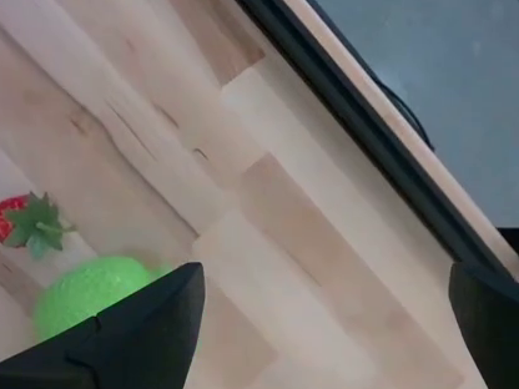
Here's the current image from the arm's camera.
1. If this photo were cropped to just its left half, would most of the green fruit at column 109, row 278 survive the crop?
yes
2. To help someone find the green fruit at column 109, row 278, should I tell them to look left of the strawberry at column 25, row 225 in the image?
no
